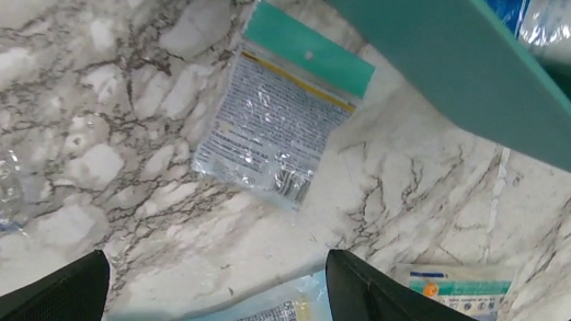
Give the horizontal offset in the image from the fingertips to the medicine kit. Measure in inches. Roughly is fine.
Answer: right by 3 inches
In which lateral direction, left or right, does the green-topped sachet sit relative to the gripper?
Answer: right
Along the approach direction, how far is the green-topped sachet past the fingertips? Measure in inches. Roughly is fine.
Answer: 4 inches
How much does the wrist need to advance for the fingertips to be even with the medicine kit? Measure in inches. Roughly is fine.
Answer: 3 inches
